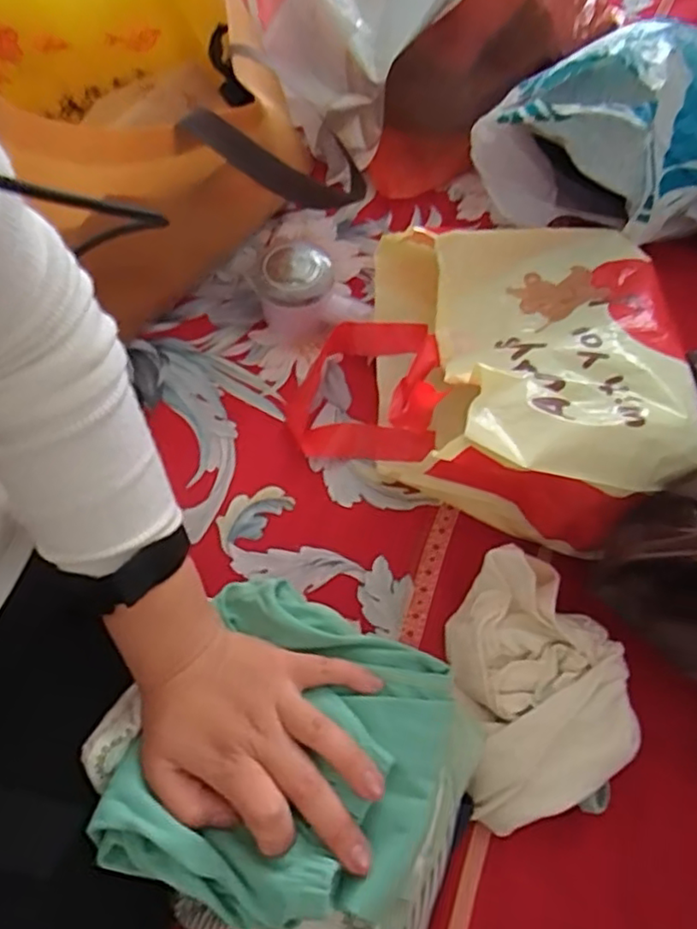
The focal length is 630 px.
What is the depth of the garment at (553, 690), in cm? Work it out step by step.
Edge pixels: (515, 545), (559, 815)
True size ≈ 19.6 cm
Size in the image = √((559 - 515)² + (815 - 545)²) = 274 px
Distance = focal length · true size / size in the image = 630 · 19.6 / 274 = 45.1 cm
